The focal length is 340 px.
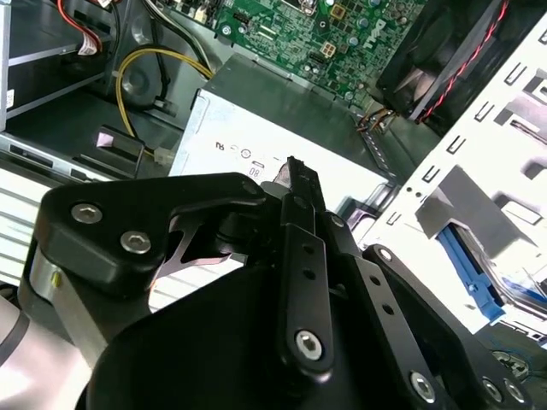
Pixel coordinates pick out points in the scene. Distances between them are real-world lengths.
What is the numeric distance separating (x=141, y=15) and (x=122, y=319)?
0.32m

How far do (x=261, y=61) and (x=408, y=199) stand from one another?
19.8 cm

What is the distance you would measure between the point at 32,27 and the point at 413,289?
0.30 m

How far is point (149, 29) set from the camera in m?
0.32

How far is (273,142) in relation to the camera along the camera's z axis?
0.21 m

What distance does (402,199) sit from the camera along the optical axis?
0.710 feet

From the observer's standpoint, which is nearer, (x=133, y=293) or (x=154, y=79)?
(x=133, y=293)

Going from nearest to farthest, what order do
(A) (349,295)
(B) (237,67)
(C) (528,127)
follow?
(A) (349,295) < (B) (237,67) < (C) (528,127)

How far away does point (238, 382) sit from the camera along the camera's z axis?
6.0 cm

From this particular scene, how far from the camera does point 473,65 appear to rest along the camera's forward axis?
0.18 metres

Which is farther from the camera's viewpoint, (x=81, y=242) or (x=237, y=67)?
(x=237, y=67)

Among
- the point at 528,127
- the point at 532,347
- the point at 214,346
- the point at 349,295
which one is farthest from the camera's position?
the point at 532,347

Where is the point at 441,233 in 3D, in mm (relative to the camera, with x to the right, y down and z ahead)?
(191, 35, 380)

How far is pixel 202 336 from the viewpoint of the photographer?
0.07 metres

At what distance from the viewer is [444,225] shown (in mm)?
375

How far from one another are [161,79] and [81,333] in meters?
0.32

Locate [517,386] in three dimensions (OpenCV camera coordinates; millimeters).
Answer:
(58, 43, 79)

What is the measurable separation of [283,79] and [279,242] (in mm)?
269

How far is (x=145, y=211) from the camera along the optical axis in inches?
3.28

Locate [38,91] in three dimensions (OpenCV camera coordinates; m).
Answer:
(-0.169, -0.080, 0.242)

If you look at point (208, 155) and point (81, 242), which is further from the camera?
point (208, 155)

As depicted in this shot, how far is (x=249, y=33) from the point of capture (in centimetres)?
30.9
